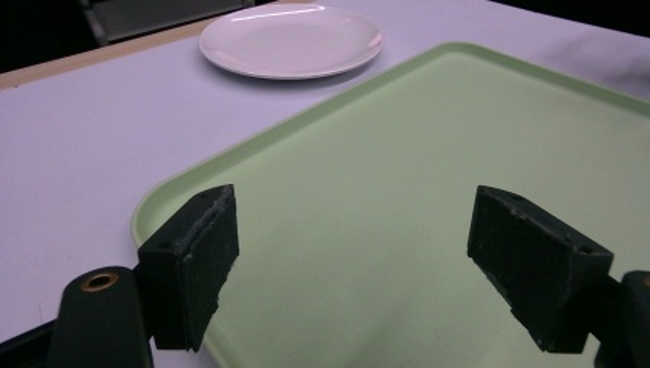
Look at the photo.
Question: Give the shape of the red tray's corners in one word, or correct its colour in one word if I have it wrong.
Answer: Green

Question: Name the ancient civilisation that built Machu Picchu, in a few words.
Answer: The Inca civilisation

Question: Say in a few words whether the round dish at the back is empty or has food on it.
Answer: It is empty

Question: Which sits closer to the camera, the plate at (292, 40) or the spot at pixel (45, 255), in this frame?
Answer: spot at pixel (45, 255)

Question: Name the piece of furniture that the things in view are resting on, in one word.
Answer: Table

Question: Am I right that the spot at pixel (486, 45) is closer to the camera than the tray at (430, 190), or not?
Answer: No.

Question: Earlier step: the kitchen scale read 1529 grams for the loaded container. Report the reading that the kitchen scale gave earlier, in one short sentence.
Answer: The scale read 1529 grams.

